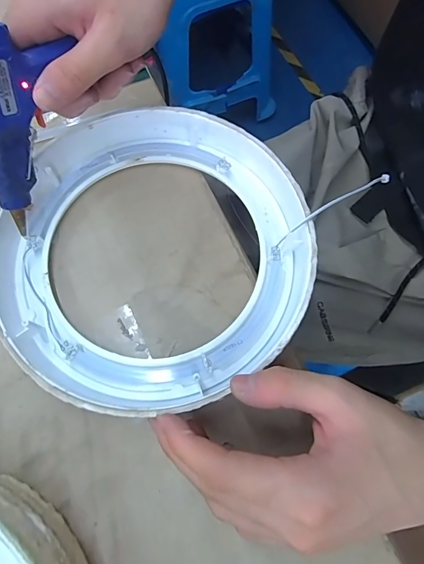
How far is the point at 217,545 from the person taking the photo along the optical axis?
236mm

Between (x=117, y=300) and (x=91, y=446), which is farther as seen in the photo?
(x=117, y=300)

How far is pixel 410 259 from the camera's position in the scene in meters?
0.395

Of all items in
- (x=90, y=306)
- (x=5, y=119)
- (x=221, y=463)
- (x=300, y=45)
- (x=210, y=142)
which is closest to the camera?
(x=221, y=463)

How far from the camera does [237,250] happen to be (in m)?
0.287

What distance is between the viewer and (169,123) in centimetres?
29.1

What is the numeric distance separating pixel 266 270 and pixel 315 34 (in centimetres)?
145.7

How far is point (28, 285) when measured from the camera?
0.267m

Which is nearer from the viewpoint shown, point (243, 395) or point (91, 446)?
point (243, 395)

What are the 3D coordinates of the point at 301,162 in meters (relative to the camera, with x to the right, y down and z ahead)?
(0.092, -0.129, 0.385)

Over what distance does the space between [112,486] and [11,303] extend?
0.443ft

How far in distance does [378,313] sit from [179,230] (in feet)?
0.796

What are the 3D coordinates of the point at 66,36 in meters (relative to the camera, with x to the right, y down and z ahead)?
(-0.088, -0.150, 0.209)

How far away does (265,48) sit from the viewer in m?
1.039

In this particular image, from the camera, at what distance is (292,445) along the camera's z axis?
0.798ft

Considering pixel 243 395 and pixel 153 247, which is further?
pixel 153 247

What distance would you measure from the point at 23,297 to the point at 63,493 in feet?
0.413

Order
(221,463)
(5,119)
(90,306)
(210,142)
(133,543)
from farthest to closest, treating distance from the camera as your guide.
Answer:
(210,142) → (90,306) → (133,543) → (5,119) → (221,463)

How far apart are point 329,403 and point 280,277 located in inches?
3.79

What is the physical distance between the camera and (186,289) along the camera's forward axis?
0.276 meters

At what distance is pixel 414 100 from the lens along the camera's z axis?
0.350 metres

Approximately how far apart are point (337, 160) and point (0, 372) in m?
0.353

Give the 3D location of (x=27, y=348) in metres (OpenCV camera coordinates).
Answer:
(-0.124, 0.041, 0.255)
